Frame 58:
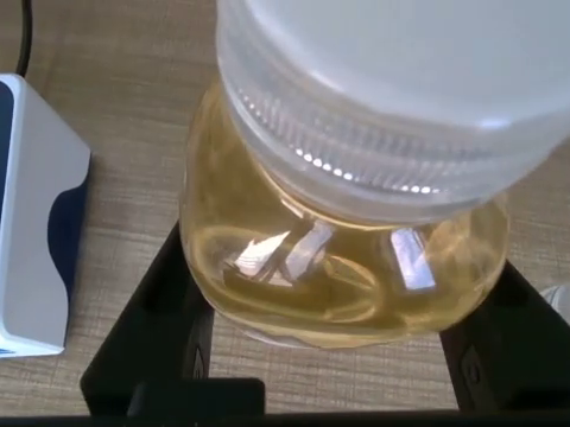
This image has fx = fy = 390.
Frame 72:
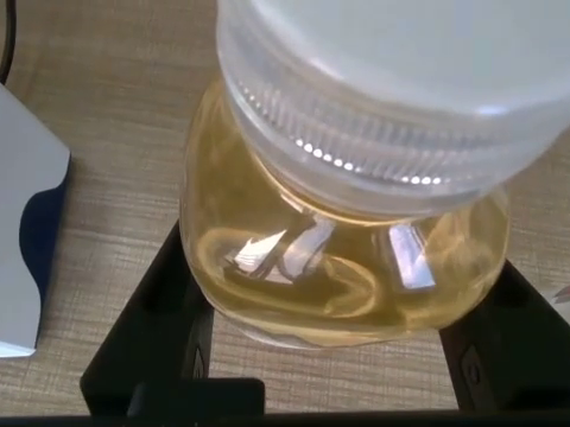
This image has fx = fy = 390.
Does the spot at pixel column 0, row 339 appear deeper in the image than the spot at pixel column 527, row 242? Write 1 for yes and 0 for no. 0
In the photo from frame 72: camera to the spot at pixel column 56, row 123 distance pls Looks like 21.8 centimetres.
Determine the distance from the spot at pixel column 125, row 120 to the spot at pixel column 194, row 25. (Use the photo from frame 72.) Around 8.3 centimetres, point to point.
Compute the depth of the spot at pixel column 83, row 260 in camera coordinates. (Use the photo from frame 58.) About 19.2 centimetres from the camera.
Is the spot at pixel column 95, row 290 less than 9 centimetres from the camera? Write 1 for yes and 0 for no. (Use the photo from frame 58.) 0
